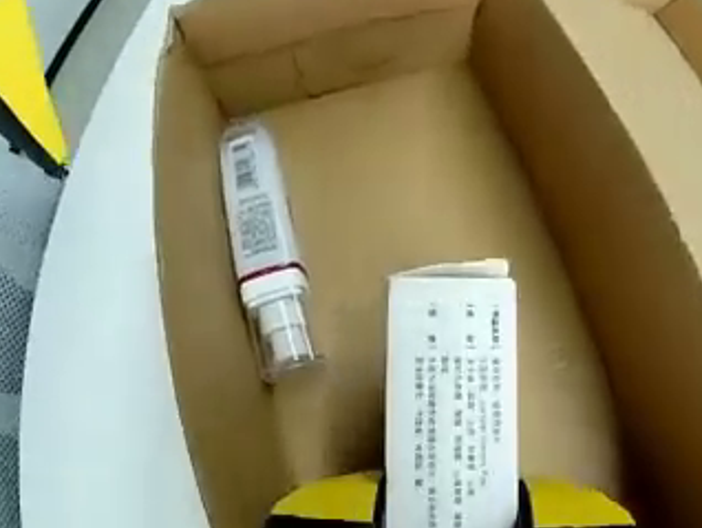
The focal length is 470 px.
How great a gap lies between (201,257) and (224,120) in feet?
0.35

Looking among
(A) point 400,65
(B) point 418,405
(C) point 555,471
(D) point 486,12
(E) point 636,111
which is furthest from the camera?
(A) point 400,65

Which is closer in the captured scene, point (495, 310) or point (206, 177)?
point (495, 310)

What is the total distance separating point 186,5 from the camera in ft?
0.58

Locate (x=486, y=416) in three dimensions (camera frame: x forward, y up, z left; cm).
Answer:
(9.0, -3.2, -2.7)

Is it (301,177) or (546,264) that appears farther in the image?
(301,177)

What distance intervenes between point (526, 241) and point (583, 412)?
85 mm

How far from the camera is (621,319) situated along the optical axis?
164 mm

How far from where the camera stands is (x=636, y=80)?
154mm

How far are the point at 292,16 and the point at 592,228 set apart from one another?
0.540ft

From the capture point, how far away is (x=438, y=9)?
0.687 feet

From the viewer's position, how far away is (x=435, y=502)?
8.6 centimetres

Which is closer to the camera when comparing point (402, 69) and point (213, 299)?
point (213, 299)

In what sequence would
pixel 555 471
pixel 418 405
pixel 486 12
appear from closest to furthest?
pixel 418 405
pixel 555 471
pixel 486 12

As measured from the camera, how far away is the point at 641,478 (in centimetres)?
16.4

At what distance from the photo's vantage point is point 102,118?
0.915 feet

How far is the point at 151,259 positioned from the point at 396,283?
0.18 meters

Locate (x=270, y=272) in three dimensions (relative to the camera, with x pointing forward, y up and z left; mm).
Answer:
(190, -4, 33)

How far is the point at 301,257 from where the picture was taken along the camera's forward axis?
199 mm

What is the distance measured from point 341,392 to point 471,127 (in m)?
0.15

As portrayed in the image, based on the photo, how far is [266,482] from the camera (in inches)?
6.15

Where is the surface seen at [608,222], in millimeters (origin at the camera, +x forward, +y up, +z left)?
(157, 16, -97)

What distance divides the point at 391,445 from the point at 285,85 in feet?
0.67
